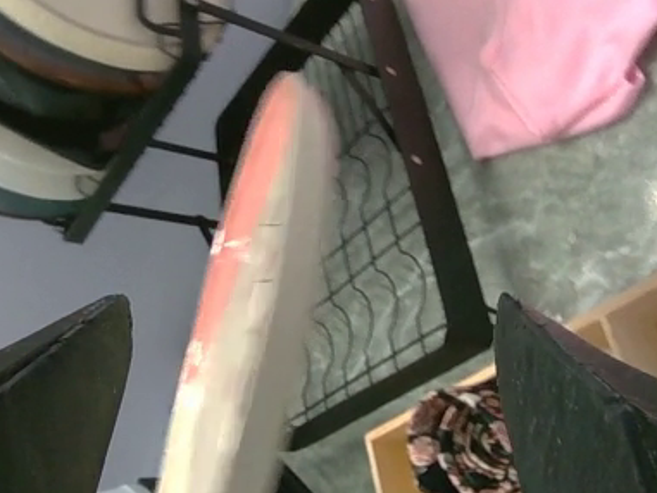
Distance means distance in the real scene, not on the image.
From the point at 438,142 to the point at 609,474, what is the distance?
0.526 m

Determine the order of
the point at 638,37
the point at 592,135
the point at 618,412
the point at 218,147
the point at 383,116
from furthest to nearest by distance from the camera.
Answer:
the point at 218,147 → the point at 383,116 → the point at 592,135 → the point at 638,37 → the point at 618,412

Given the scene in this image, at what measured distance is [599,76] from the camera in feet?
1.476

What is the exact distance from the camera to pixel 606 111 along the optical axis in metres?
0.449

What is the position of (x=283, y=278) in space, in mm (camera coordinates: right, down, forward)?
(-12, 8, 176)

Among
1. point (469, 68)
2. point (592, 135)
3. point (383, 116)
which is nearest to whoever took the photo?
point (592, 135)

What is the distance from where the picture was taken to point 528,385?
0.118m

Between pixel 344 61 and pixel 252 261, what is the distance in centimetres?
40.6

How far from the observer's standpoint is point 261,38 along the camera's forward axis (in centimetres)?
86.4

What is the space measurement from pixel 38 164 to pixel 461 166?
337 mm

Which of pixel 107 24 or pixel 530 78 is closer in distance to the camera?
pixel 107 24

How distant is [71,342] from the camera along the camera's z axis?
11.5cm

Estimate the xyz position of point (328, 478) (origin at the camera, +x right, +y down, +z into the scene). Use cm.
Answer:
(0.0, 22.3, 65.9)

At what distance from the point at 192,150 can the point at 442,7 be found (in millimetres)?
330

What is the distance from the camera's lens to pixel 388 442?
1.745 feet

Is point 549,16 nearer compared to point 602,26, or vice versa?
point 602,26

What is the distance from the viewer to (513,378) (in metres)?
0.127

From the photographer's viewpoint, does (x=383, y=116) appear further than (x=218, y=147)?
No

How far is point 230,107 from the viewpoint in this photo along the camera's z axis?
807 millimetres

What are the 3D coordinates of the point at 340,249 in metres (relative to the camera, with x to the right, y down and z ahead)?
(0.012, 0.002, 0.654)

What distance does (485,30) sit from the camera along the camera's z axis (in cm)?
55.2

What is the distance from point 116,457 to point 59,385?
915 mm

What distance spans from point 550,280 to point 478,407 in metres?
0.116
